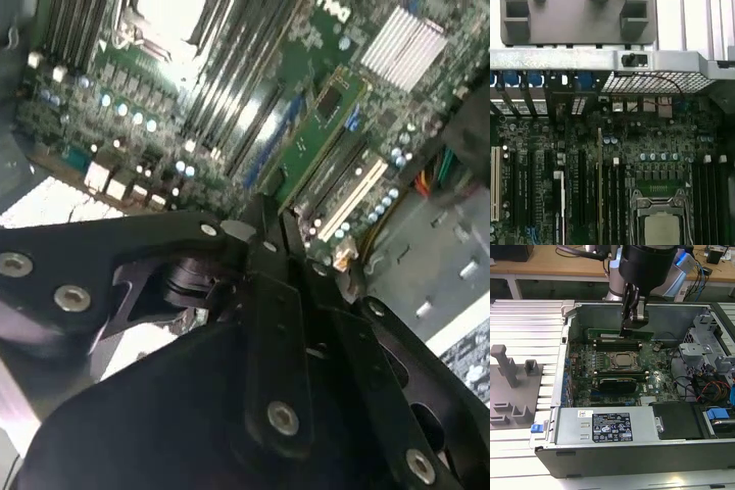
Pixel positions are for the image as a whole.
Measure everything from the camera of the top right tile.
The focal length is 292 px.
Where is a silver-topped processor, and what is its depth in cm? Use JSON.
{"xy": [661, 232], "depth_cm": 35.1}
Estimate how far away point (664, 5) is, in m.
0.407
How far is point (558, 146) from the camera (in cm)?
35.7
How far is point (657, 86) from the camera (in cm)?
31.0
